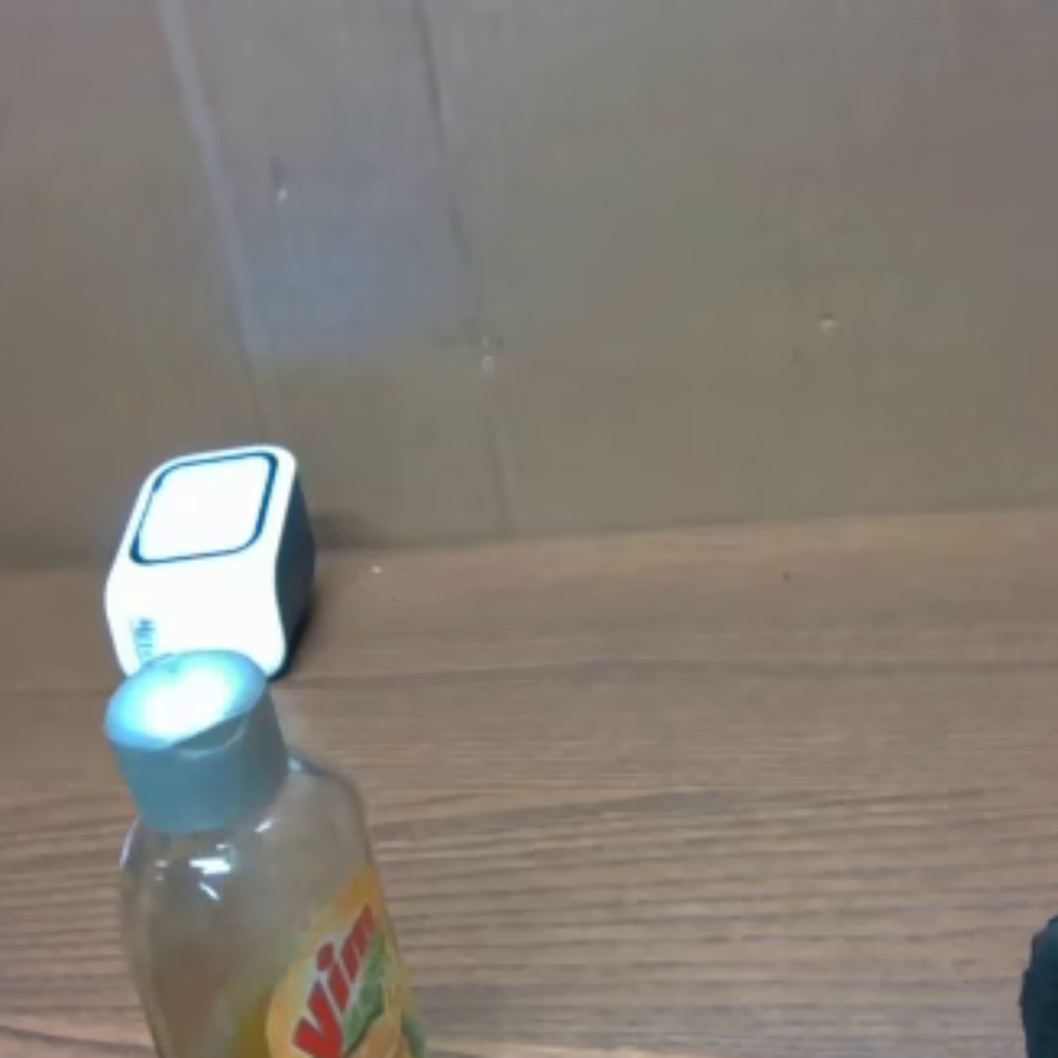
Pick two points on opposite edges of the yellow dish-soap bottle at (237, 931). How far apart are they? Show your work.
Real span ~ 5.3 cm
Opposite edges: (130, 964), (381, 889)
Apparent span = sqrt((381 - 130)**2 + (964 - 889)**2) = 262 px
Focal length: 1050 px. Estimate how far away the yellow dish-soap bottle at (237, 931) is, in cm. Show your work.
Distance from the camera = focal length * real span / apparent span = 1050 * 5.3 / 262 = 21.2 cm
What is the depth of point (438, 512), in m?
0.67
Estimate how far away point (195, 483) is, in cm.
57.5
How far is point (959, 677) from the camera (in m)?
0.45
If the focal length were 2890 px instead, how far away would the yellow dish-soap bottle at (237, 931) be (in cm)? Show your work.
Distance from the camera = focal length * real span / apparent span = 2890 * 5.3 / 262 = 58.5 cm
